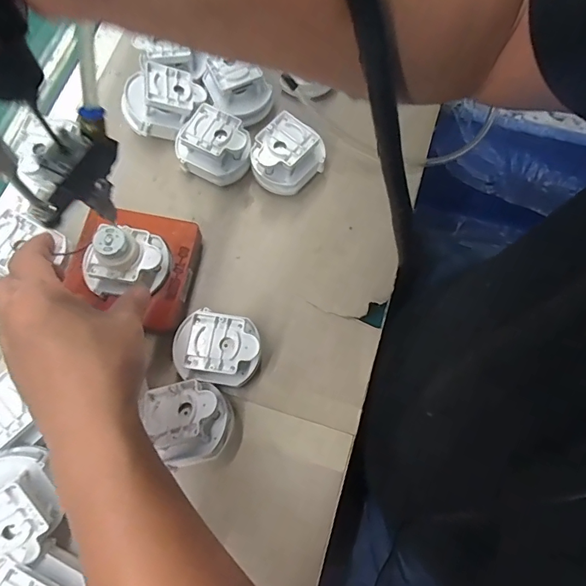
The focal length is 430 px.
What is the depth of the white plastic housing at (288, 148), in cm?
41.2
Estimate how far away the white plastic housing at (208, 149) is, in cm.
41.0
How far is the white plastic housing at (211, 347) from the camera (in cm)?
35.7
